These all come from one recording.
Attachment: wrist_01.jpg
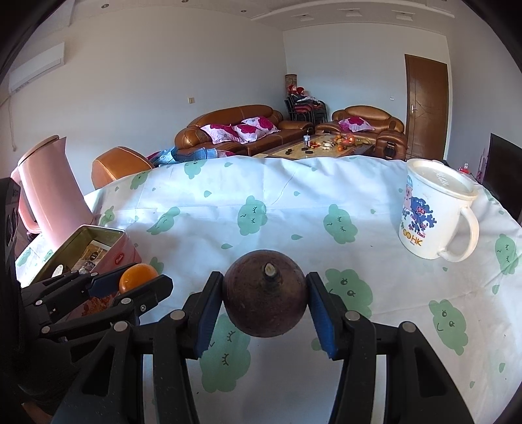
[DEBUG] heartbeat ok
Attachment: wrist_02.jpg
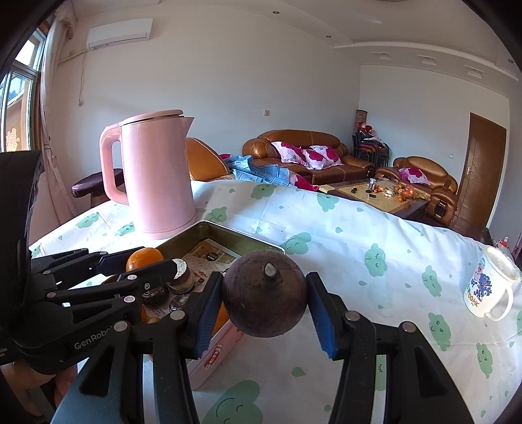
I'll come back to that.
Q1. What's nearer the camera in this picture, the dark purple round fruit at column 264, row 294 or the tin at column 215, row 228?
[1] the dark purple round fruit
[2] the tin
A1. 1

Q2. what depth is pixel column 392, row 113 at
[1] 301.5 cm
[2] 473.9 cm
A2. 1

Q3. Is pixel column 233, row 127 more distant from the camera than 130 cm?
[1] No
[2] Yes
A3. 2

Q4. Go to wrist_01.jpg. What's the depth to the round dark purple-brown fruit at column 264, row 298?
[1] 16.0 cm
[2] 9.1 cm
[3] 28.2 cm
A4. 2

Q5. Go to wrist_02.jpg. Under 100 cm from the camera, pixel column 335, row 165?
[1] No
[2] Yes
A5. 1

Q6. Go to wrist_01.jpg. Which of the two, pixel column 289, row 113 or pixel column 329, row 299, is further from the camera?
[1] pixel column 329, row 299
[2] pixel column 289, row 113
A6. 2

